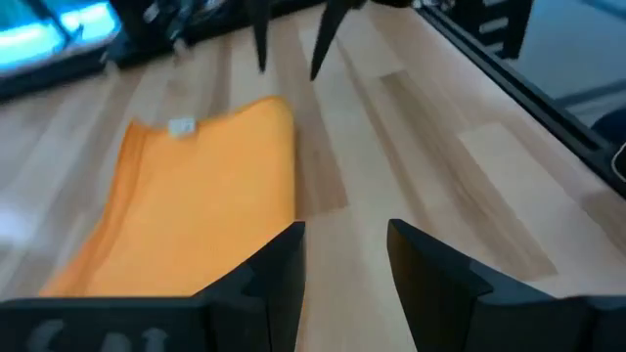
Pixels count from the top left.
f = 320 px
Tell me the distance from the camera to the surface at x=586, y=20. -> ~160.8 cm.
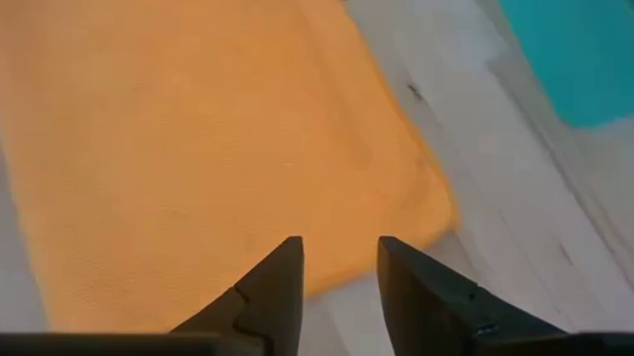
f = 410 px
Tell me the distance from the camera to the surface at x=354, y=59. -> ~23.5 cm.
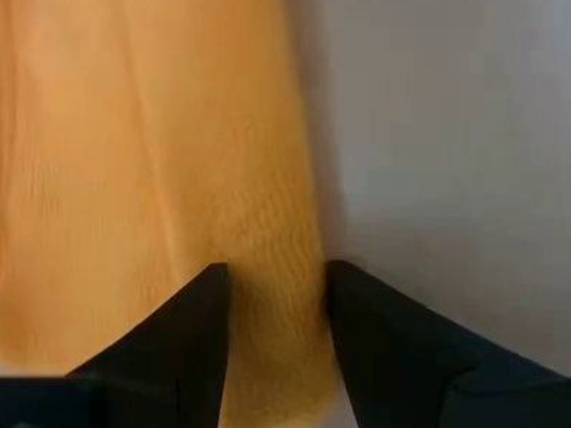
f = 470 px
Tell me the distance from the camera to the surface at x=434, y=107. -> ~11.0 cm.
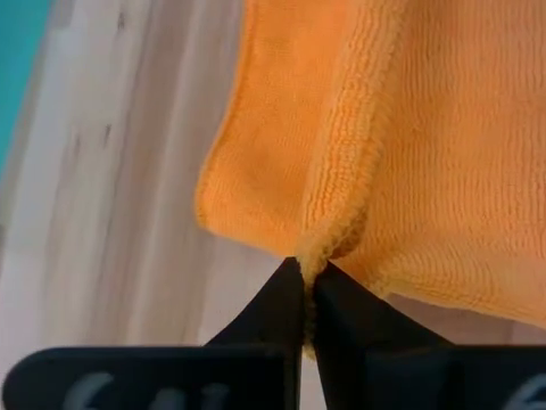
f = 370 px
Tell me the distance from the camera to the surface at x=364, y=334. -> ~6.2 cm.
